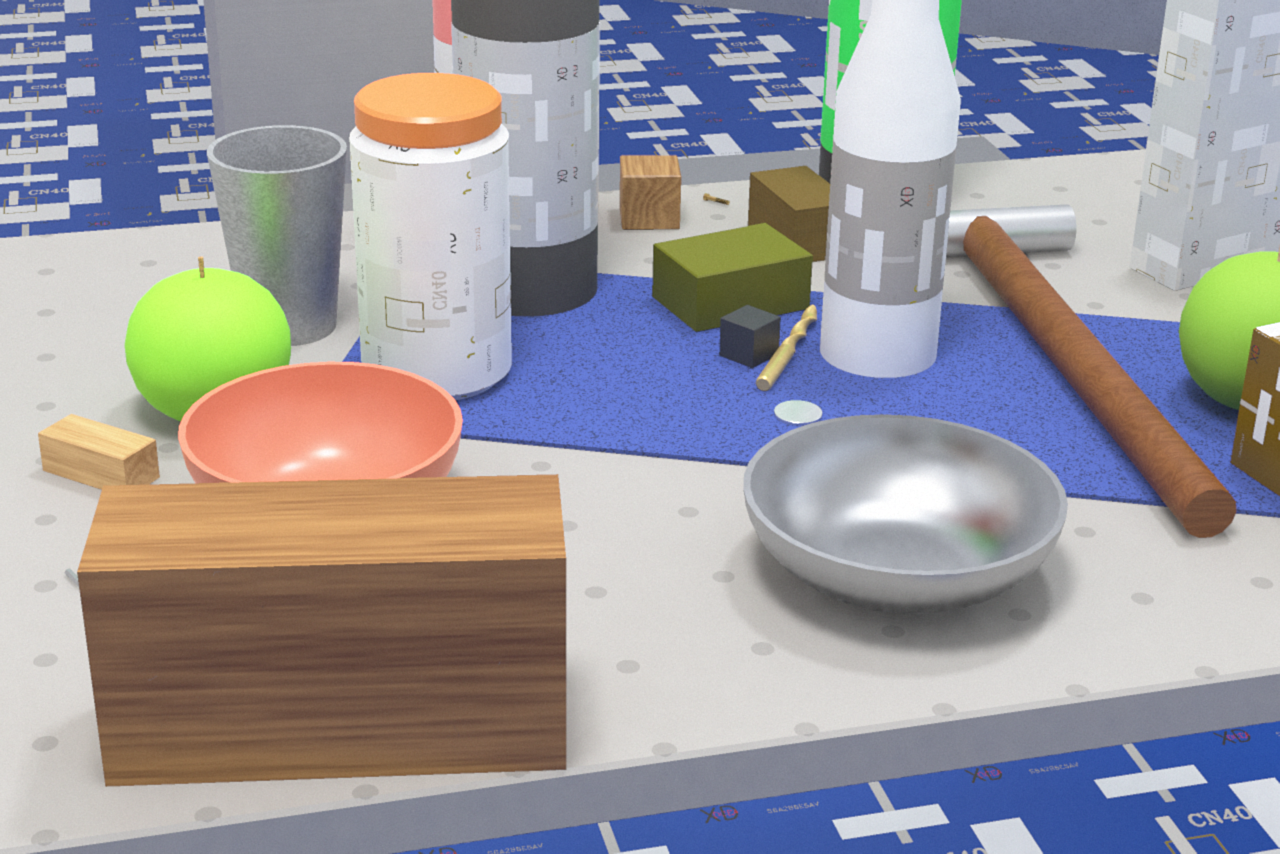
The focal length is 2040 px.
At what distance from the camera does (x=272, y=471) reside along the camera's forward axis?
923 mm

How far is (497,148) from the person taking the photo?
0.951m

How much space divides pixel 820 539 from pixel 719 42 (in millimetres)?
3297

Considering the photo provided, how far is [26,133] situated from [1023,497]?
298.7cm

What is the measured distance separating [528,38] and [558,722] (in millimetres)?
411

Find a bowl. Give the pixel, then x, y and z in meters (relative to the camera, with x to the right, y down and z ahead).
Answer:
(903, 511), at (0.117, 0.037, 0.903)

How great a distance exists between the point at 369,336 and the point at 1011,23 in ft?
10.955

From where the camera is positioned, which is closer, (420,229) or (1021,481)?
(1021,481)

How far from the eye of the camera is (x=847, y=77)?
98.1 centimetres

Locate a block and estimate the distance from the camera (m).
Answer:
(792,206), 1.149 m

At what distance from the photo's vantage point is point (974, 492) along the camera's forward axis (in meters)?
0.898

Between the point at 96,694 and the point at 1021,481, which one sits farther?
the point at 1021,481

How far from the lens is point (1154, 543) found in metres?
0.895

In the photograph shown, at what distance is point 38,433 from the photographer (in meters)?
0.925

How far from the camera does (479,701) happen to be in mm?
728

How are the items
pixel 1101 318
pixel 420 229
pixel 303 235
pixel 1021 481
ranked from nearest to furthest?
pixel 1021 481 → pixel 420 229 → pixel 303 235 → pixel 1101 318

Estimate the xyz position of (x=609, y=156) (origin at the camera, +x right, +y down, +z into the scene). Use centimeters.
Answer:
(-5.2, -46.3, 349.5)

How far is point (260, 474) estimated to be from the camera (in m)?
0.918

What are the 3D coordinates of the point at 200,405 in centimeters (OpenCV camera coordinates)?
(-19.3, -0.9, 89.8)
